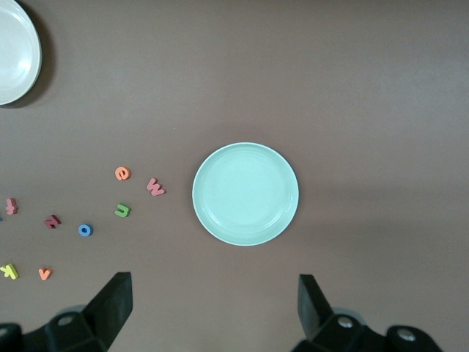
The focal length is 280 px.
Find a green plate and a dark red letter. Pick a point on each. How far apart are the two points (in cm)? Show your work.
Green plate: pixel (245, 193), depth: about 54.9 cm
Dark red letter: pixel (51, 221), depth: about 57.5 cm
Difference in the image plane: about 40.0 cm
Depth difference = 57.5 - 54.9 = 2.6 cm
Straight-line distance = sqrt(difference in the image plane^2 + depth difference^2) = sqrt(40.0^2 + 2.6^2) = 40.1 cm
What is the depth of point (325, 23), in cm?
49.7
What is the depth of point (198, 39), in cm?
50.9
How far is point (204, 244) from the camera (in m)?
0.577
